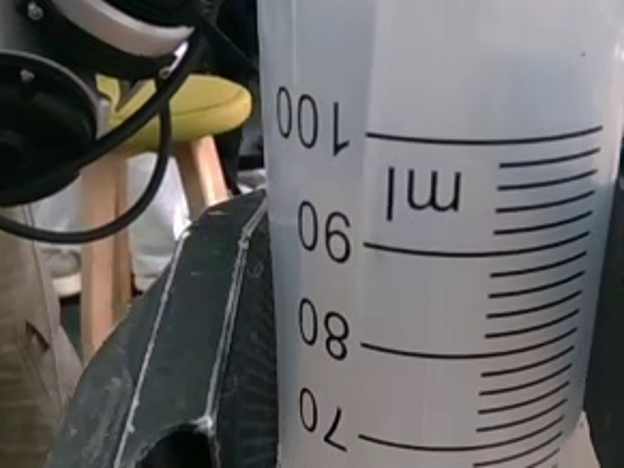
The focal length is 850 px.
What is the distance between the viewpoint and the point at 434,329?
0.078 metres

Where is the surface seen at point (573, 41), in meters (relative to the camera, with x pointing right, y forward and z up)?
(0.022, 0.070, 0.016)

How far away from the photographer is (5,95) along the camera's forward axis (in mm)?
264

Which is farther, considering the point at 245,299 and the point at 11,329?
the point at 11,329

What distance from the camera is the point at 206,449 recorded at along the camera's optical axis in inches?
2.49

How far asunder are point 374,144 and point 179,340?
0.075 feet

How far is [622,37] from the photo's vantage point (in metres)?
0.073

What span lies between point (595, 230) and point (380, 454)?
3.0 centimetres

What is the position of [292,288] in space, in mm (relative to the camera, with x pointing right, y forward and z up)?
(-2, 83, -5)

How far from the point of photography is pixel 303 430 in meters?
0.089

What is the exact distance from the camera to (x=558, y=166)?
2.90 inches

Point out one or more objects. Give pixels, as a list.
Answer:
- clear barrel [440, 215]

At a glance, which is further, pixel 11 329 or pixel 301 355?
pixel 11 329

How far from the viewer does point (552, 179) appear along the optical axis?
0.242 ft

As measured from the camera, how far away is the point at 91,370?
0.069 metres
